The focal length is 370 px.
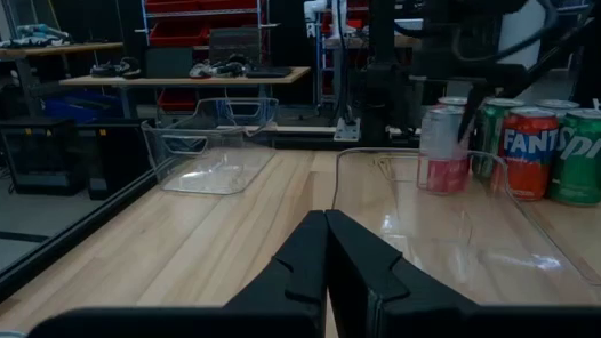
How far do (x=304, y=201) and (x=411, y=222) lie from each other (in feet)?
0.50

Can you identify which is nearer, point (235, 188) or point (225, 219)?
point (225, 219)

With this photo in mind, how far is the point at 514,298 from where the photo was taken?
0.35m

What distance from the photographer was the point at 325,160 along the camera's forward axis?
0.71m

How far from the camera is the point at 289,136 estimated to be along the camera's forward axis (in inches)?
32.24

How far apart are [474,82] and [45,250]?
0.54 meters

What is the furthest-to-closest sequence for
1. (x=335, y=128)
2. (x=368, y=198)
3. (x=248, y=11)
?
(x=248, y=11) > (x=335, y=128) > (x=368, y=198)

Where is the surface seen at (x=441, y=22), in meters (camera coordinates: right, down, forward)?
(0.170, -0.177, 0.448)

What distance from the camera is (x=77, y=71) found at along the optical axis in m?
3.49

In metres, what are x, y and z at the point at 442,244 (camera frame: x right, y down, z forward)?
(0.164, 0.088, 0.433)

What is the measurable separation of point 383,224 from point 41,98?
3.55 metres

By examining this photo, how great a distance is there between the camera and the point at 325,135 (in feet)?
2.65

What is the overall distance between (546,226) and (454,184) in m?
0.13

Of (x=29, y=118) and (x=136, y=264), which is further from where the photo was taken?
(x=29, y=118)

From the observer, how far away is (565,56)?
657 millimetres

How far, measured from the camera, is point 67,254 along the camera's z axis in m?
0.43

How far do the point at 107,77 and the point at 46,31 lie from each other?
119.0cm

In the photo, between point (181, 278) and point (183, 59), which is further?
point (183, 59)

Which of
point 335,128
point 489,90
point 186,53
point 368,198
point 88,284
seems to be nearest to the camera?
point 88,284

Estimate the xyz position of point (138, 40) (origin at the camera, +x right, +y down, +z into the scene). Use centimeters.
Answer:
(-170.0, -135.0, 379.2)

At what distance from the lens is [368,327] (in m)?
0.07

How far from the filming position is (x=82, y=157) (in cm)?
260.6

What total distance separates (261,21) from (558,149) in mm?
3278
